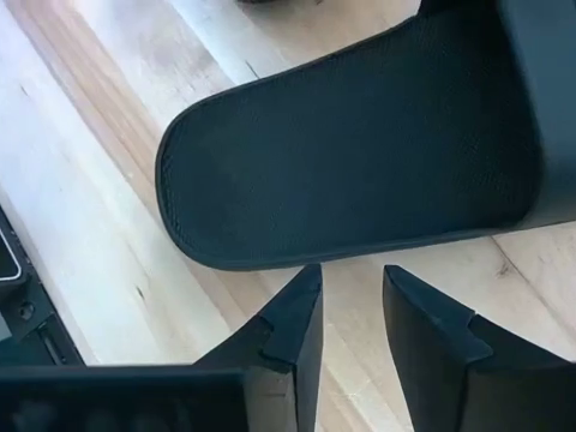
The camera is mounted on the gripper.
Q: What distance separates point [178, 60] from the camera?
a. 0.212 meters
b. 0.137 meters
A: a
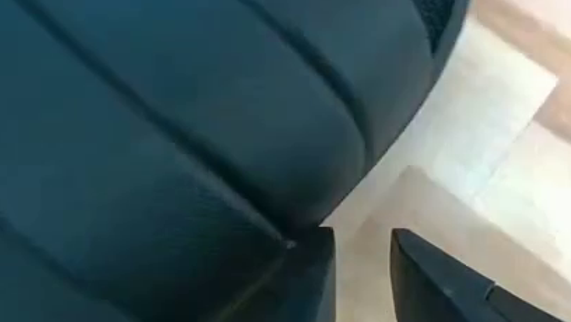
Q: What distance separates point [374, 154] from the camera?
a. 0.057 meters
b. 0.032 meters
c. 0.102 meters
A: c
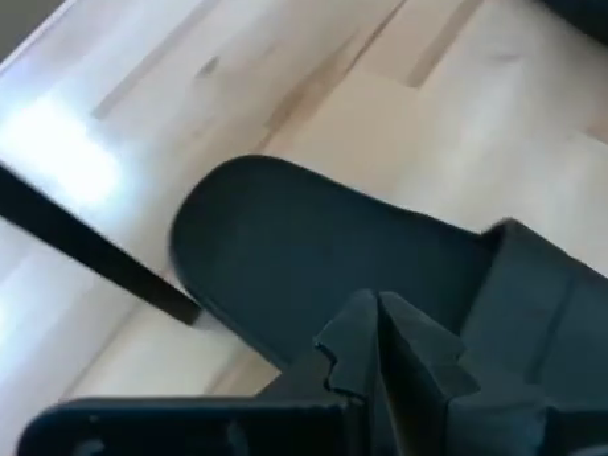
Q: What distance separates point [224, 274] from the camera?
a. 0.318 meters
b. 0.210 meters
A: b
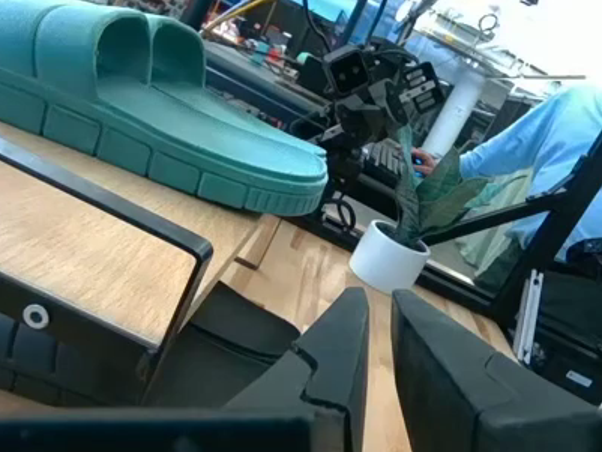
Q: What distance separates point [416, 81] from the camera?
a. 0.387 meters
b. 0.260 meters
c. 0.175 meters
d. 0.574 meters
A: d
